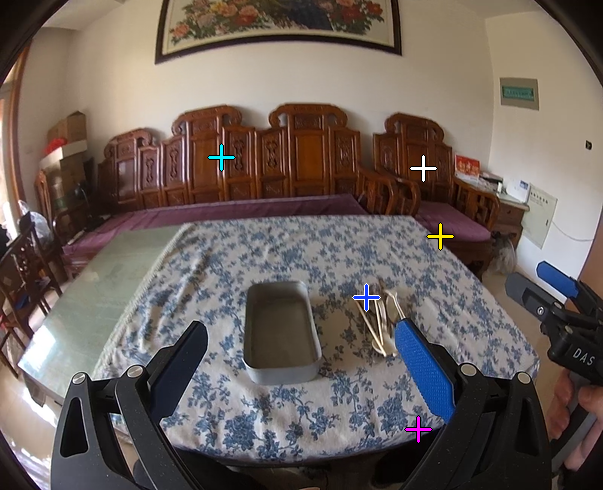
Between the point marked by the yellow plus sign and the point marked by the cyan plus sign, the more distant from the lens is the point marked by the cyan plus sign.
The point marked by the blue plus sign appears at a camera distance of 518mm.
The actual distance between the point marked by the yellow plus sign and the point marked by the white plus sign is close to 714mm.
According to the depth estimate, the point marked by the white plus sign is 1470mm from the camera.
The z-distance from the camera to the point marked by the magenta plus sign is 252mm.
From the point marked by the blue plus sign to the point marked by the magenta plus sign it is 320mm.
